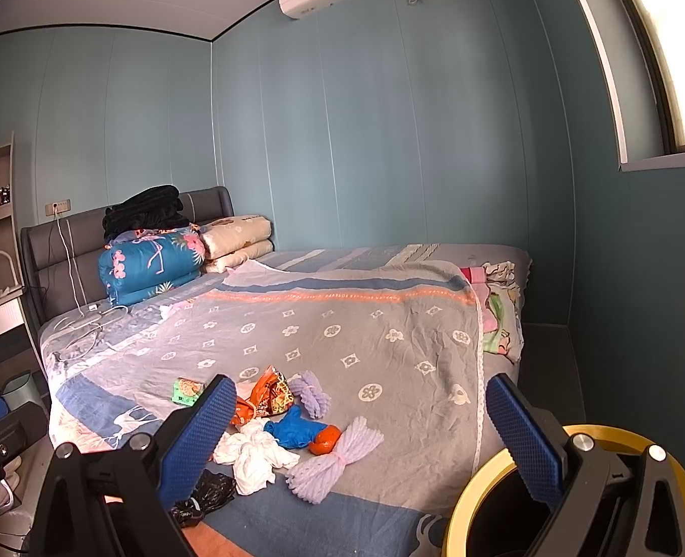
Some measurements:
Where along the depth axis is the spot at column 377, row 73, counting from the camera in cm? Round it. Number only.
162
Tell me the distance between the camera and the spot at column 375, row 293. Report lengths in cm. Round it. Number only.
96
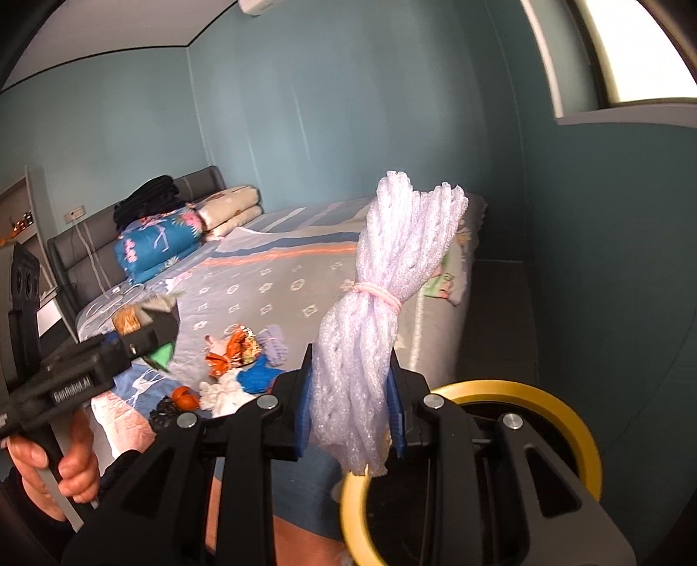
Where along the depth axis is the spot at column 299, row 123, counting from the camera in cm? Round it. Number only.
172
Tell me the distance between the camera and the spot at column 269, row 224. Report lengths in cm. Round it. Number only.
178
